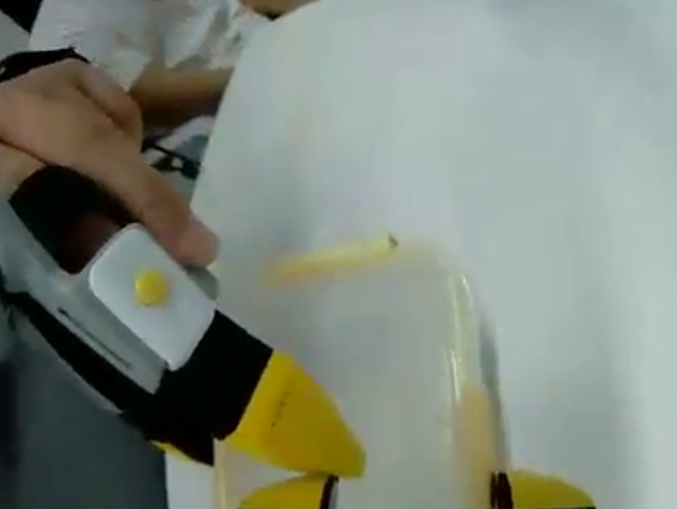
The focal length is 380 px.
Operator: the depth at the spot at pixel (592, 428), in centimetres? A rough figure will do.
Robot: Close to 14 cm.
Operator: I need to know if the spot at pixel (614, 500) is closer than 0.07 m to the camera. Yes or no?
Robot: No.
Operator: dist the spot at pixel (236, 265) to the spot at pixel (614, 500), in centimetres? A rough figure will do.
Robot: They're about 29 cm apart.
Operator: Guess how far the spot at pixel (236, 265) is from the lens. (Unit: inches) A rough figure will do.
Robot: Approximately 12 in.
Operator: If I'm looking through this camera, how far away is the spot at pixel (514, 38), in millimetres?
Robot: 259 mm, roughly.
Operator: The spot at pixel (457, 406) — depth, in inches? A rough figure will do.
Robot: The depth is 7 in.
